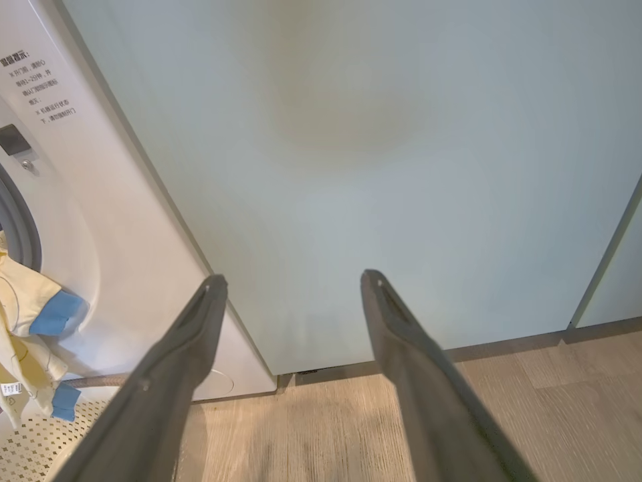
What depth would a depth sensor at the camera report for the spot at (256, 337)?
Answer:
Somewhere near 41.2 cm.
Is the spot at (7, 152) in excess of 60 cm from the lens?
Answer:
No.
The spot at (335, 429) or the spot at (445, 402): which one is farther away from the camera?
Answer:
The spot at (335, 429), by depth.
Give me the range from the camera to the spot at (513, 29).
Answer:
Approximately 21.7 cm.
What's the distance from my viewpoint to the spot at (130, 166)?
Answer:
It's roughly 24.9 cm from the lens.
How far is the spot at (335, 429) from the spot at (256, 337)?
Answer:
roughly 20.6 cm
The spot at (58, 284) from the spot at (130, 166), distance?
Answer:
roughly 21.5 cm
